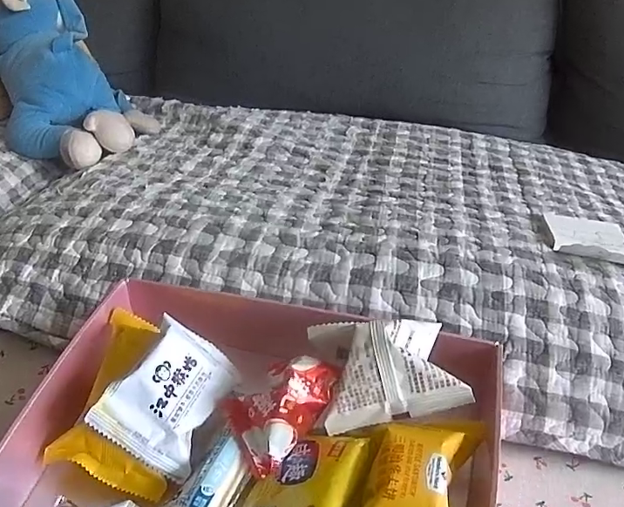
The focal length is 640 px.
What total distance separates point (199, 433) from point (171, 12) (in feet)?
2.420

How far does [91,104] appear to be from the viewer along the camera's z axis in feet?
2.521

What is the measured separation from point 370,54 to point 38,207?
19.08 inches

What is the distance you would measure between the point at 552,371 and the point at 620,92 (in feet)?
1.845

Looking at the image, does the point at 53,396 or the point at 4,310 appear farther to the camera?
the point at 4,310

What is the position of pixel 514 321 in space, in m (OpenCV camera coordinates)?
(0.137, 0.043, 0.425)

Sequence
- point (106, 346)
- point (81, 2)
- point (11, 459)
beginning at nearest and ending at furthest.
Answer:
point (11, 459) → point (106, 346) → point (81, 2)

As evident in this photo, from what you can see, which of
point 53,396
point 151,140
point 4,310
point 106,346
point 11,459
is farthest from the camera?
point 151,140

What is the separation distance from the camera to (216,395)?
0.353 metres

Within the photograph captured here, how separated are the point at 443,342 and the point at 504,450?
0.085 meters

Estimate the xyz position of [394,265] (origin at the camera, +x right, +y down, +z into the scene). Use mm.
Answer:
(59, 8, 466)

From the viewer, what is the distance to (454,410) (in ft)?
1.167

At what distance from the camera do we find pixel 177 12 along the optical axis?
0.892 metres

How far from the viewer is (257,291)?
1.505 feet

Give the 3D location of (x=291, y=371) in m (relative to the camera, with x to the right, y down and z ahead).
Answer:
(-0.011, 0.061, 0.335)

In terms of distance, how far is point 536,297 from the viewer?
440 millimetres

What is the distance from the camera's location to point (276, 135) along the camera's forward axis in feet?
2.503

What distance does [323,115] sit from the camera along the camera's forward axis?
33.90 inches

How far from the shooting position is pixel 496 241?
0.508 meters

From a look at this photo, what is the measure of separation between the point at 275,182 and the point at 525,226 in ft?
0.797

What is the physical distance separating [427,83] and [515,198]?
0.280 m

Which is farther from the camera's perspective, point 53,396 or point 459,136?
point 459,136

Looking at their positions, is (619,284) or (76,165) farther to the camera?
(76,165)
